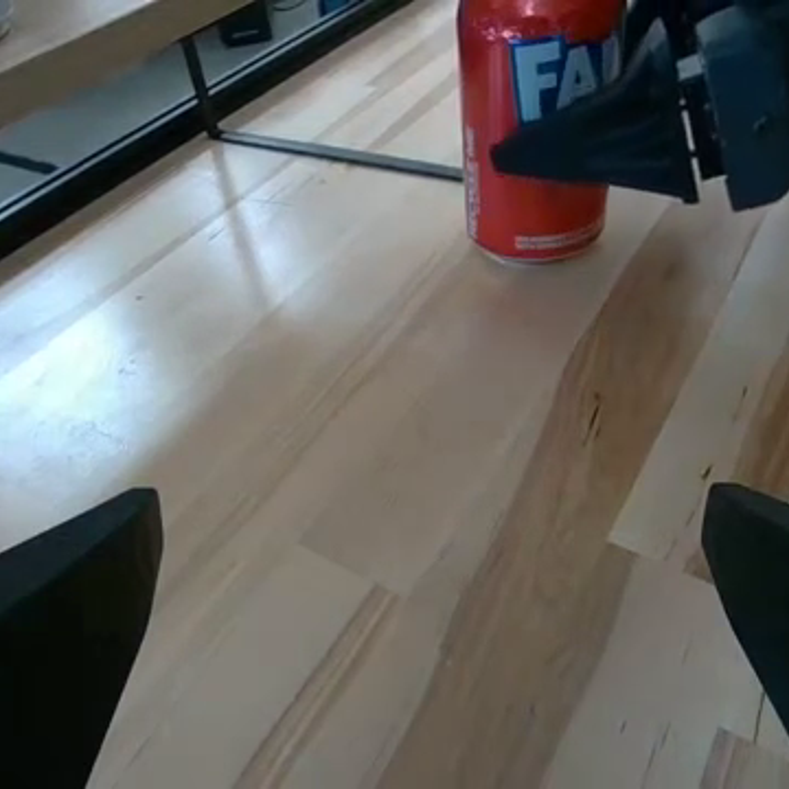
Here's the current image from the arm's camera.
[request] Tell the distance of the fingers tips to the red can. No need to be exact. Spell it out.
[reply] Nine inches
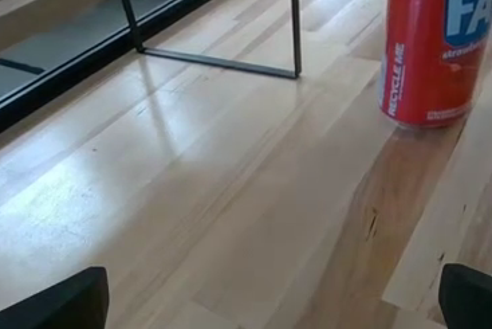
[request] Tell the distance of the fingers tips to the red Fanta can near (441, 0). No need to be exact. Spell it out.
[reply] Nine inches
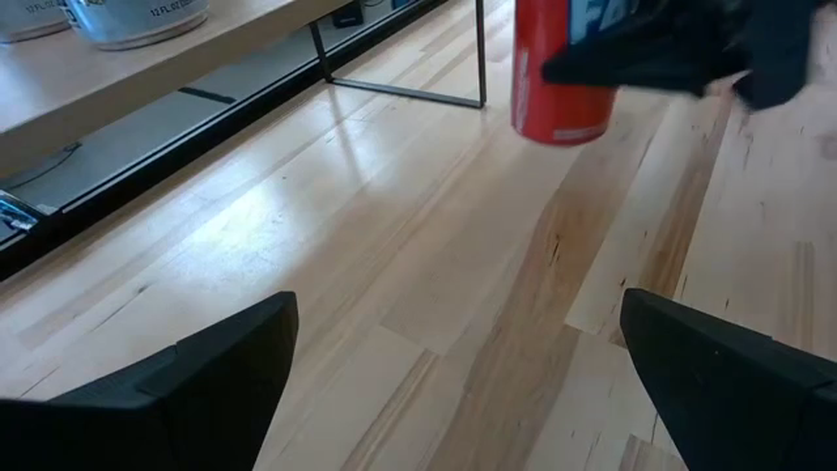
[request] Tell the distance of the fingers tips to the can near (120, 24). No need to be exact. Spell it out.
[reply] Seven inches
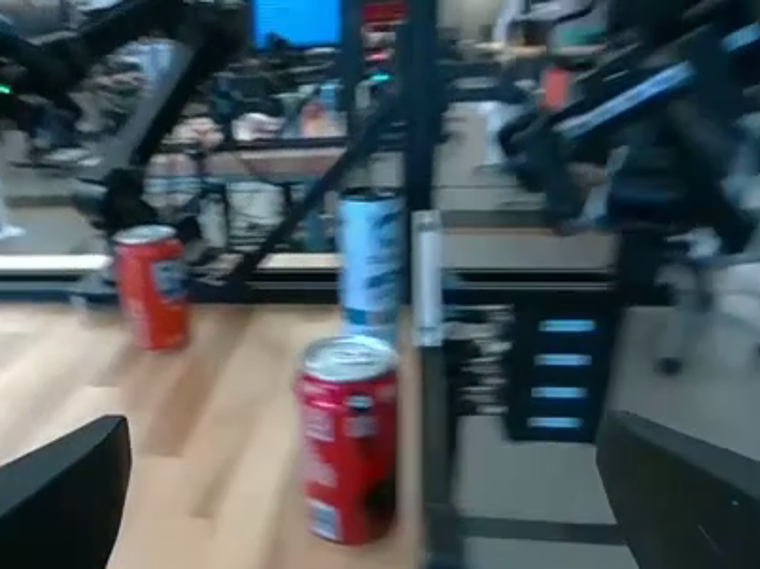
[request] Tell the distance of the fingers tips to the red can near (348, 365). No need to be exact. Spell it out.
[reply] Nine inches
